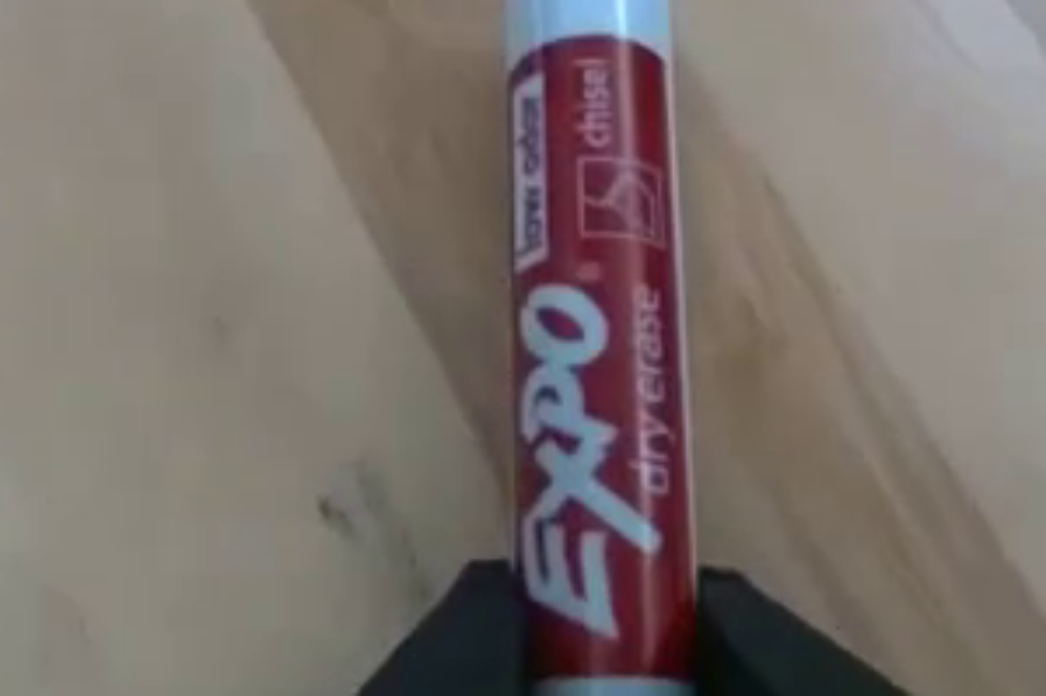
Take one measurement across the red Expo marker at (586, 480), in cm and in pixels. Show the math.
Actual span ~ 1.6 cm
Edge pixels: (515, 481), (690, 480)
Span in pixels = sqrt((690 - 515)**2 + (481 - 480)**2) = 175 px
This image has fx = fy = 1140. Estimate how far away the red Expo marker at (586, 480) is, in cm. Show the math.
Depth = focal length * actual span / span in pixels = 1140 * 1.6 / 175 = 10.4 cm
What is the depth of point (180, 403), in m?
0.122
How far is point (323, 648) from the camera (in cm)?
11.5
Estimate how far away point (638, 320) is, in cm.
10.4
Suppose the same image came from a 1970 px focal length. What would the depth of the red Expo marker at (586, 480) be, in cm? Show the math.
Depth = focal length * actual span / span in pixels = 1970 * 1.6 / 175 = 18.0 cm
